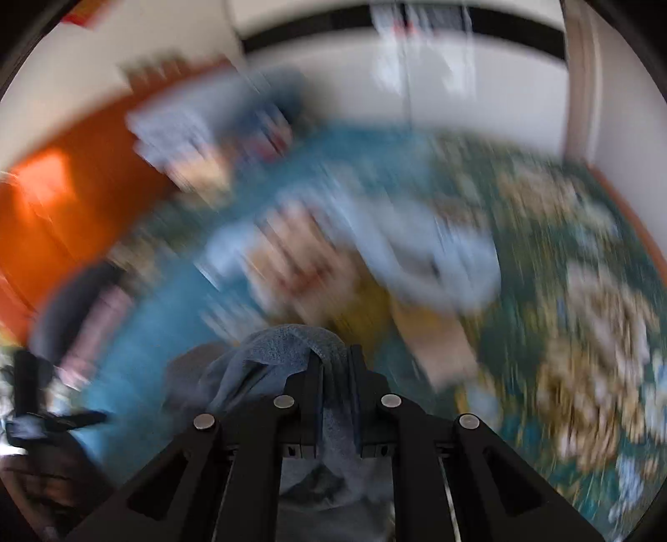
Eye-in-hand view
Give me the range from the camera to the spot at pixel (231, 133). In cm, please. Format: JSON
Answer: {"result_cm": 79}
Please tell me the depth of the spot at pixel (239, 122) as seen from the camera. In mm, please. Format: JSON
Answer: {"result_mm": 803}
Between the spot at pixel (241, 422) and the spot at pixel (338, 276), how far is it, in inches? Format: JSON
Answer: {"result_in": 13}
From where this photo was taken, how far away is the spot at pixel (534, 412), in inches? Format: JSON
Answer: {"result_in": 10}
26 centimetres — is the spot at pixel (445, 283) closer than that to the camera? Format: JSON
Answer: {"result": false}
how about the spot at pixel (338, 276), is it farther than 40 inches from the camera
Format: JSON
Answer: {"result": false}
